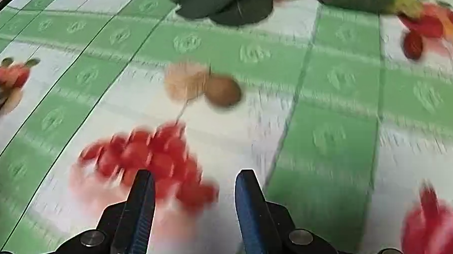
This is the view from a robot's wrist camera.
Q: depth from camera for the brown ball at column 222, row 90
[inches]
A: 7.6
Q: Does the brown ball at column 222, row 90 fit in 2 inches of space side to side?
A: yes
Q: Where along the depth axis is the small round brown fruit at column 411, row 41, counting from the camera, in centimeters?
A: 19.2
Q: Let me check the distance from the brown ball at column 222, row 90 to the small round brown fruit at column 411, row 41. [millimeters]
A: 157
